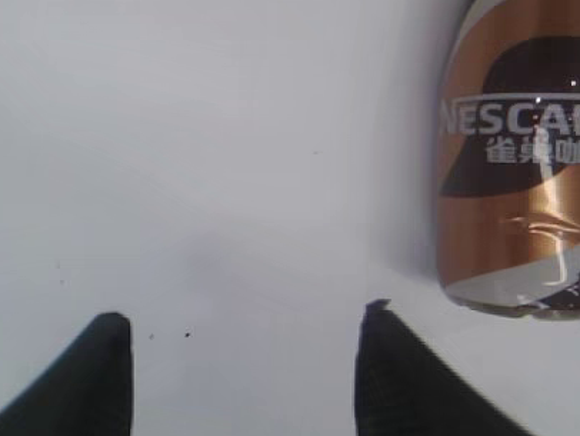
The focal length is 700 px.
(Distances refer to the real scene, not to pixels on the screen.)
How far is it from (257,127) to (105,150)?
0.056 m

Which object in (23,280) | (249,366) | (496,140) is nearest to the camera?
(496,140)

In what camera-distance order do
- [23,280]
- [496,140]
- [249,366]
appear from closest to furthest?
1. [496,140]
2. [23,280]
3. [249,366]

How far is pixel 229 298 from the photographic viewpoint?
26.0 cm

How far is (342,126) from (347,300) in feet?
0.215

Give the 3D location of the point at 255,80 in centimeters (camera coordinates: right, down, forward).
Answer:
(-1.3, -5.0, 25.2)

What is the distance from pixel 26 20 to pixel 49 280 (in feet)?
0.300

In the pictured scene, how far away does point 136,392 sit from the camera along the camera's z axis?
0.845 ft

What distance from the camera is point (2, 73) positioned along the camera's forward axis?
0.767 ft

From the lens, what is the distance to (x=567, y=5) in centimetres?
21.9

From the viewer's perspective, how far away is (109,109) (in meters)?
0.243

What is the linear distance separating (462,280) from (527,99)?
61mm

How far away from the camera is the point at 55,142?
24.0cm

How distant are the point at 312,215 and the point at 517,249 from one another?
2.89 inches

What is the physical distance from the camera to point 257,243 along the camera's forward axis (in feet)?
0.852

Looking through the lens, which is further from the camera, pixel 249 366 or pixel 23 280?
pixel 249 366

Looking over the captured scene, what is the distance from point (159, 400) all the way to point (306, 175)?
9.9 cm

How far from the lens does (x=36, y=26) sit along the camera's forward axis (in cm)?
23.4

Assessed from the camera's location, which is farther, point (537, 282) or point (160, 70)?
point (160, 70)

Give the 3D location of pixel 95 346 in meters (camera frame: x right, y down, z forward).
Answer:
(-0.028, 0.019, 0.102)

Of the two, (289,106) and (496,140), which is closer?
(496,140)

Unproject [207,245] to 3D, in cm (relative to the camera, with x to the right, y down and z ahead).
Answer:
(-3.0, 1.0, 25.6)

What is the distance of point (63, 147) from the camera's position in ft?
0.791
